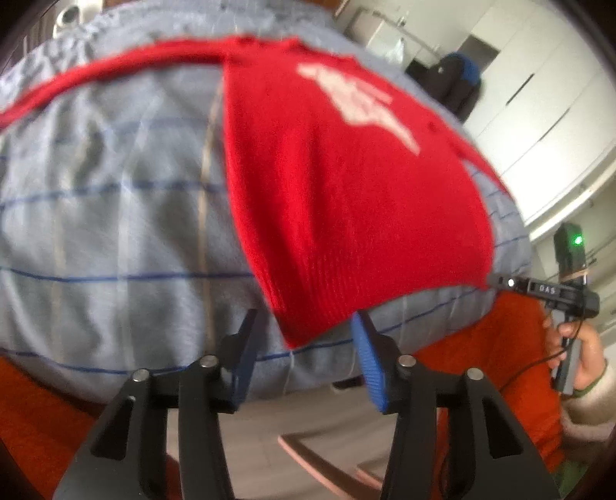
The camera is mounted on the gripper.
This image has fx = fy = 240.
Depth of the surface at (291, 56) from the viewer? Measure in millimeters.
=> 260 millimeters
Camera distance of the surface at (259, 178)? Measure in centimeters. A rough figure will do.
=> 13 centimeters
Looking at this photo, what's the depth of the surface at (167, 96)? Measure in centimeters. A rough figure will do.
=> 13 centimeters
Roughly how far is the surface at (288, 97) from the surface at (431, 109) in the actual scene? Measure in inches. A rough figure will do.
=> 17 inches
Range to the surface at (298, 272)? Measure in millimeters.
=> 129 millimeters
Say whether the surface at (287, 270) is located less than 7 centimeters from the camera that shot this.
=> no
